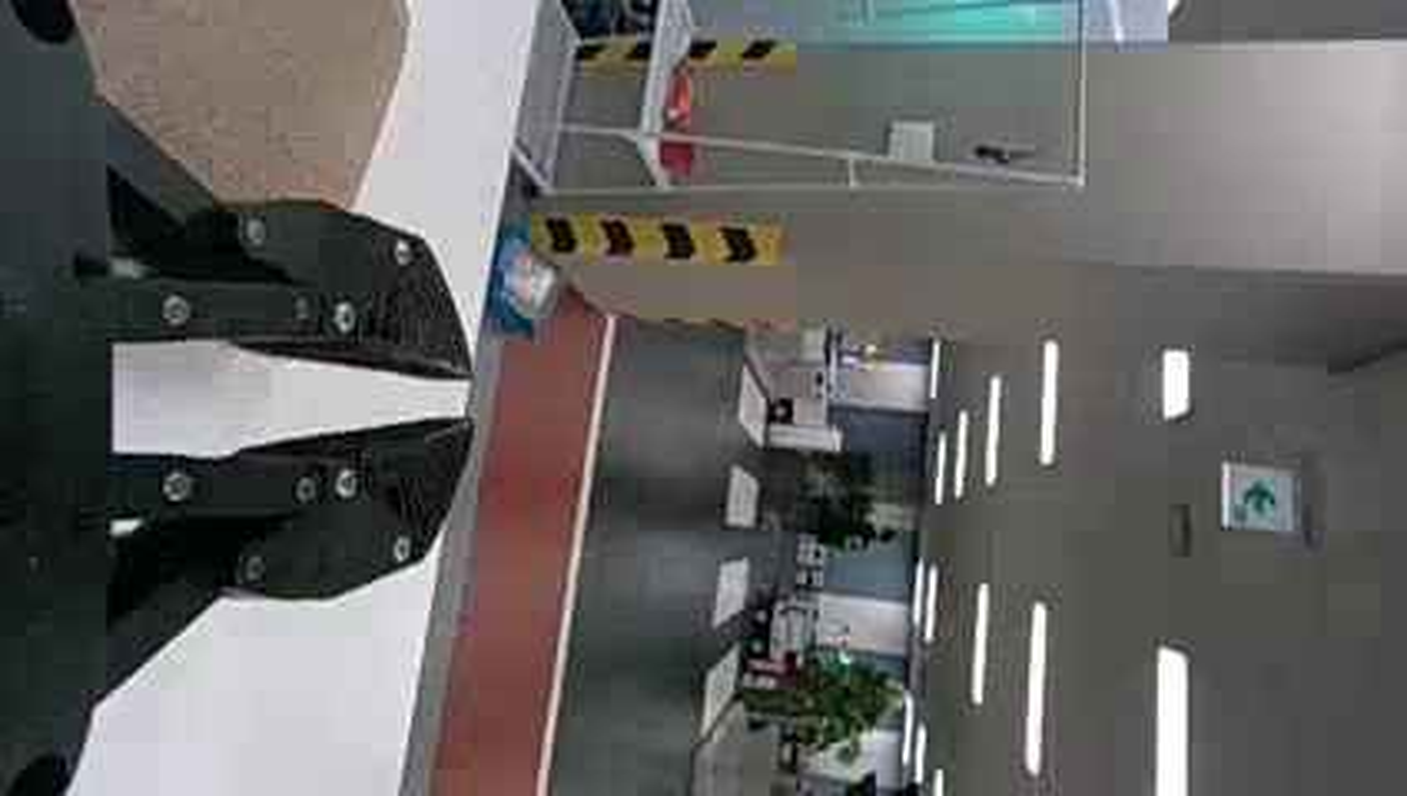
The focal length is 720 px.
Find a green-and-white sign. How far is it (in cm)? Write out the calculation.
Position in the image: (1259, 489)
Endpoints: (1260, 469), (1260, 529)
Size in pixels = 529 - 469 = 60 px
True size ~ 21.3 cm
Distance from the camera = focal length * true size / size in pixels = 720 * 21.3 / 60 = 255.6 cm
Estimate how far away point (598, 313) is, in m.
3.09
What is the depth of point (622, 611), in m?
3.81
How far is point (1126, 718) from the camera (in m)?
3.97
